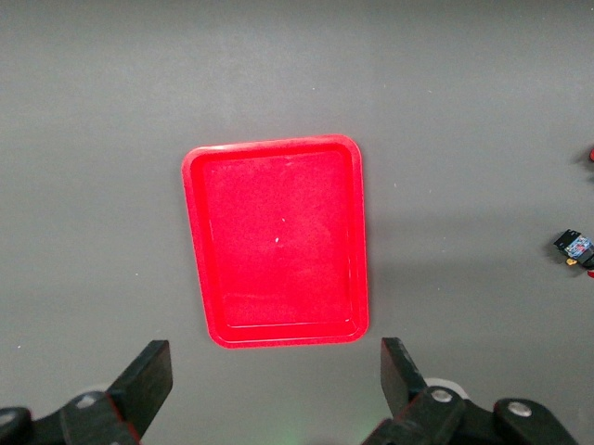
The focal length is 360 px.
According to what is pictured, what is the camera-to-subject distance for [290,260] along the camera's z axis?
0.588 meters

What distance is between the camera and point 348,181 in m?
0.543

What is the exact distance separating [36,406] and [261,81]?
0.733 meters

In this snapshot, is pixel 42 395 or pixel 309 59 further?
pixel 42 395

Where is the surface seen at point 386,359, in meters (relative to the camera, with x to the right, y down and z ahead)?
(0.034, 0.052, 0.141)

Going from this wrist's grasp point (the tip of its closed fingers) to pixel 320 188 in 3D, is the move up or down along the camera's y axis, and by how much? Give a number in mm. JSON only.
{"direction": "up", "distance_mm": 121}

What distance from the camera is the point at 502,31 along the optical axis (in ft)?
1.620

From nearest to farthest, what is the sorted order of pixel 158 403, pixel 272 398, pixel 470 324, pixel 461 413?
pixel 461 413, pixel 158 403, pixel 470 324, pixel 272 398

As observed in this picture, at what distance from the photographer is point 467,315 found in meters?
0.600

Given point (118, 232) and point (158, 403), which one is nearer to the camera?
point (158, 403)

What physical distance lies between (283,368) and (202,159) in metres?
0.386

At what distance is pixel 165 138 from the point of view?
0.550 metres

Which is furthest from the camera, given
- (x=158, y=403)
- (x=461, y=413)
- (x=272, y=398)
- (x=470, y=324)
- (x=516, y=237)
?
(x=272, y=398)

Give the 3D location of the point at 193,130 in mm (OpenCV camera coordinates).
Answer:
(-161, -146, 545)

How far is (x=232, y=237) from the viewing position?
58.2 centimetres

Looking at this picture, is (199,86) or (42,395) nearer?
(199,86)

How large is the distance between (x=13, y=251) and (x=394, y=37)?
701 mm

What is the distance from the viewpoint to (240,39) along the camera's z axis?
0.511 metres

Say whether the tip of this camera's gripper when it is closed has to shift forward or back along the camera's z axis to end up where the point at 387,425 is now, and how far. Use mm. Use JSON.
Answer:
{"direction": "back", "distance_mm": 78}

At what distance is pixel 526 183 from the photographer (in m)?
0.542

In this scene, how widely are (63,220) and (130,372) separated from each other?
57.6 centimetres

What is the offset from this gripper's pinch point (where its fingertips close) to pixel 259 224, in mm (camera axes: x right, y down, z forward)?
(-54, -65, 411)

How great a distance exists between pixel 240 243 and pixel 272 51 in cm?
29.3

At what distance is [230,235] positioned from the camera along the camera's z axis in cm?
58.1

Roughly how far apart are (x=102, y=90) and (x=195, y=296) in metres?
0.353

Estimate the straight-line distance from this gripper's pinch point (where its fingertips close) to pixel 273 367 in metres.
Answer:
0.514

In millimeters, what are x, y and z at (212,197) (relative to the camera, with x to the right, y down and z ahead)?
(-138, -45, 568)
